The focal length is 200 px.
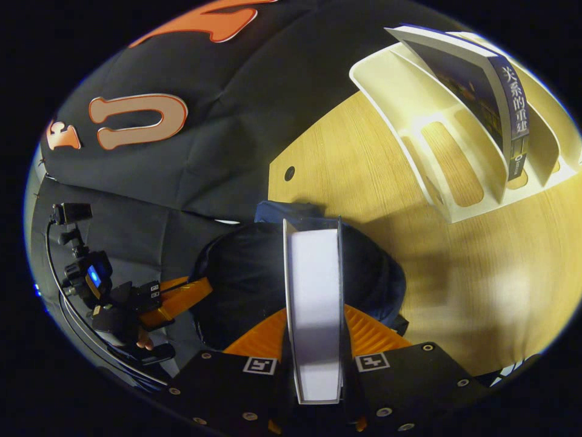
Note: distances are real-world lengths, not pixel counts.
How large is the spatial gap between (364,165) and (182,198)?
0.718 meters

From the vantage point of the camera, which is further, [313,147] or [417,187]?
[313,147]

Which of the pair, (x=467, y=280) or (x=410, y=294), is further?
(x=410, y=294)

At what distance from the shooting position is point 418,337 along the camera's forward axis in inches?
8.30

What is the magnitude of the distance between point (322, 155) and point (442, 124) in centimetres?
32.3

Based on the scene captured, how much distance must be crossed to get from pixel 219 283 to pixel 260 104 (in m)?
0.478

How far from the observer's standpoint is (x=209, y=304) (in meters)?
0.261

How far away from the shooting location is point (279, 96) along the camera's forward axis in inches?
16.19

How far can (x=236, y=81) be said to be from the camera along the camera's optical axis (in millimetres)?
329

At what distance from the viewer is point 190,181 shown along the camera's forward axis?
67.7cm

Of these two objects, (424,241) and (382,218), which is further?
(382,218)

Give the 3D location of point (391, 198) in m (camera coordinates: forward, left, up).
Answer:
(0.313, -0.177, 0.042)

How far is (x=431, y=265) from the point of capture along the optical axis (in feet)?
0.755

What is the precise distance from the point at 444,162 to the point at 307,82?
374 mm

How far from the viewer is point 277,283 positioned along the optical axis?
11.49 inches

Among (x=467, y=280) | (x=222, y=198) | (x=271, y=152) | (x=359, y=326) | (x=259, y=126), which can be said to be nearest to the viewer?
(x=359, y=326)

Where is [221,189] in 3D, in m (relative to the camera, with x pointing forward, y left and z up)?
(0.782, 0.292, 0.139)

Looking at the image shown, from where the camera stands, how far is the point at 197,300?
23.9cm

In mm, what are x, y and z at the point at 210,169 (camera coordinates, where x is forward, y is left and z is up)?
(655, 297, 203)

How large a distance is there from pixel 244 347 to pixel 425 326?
0.944 feet

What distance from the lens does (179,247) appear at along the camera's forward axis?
76.4 cm

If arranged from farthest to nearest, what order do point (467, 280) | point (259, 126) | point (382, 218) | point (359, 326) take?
point (259, 126), point (382, 218), point (467, 280), point (359, 326)

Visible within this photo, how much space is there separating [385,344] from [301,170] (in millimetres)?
545
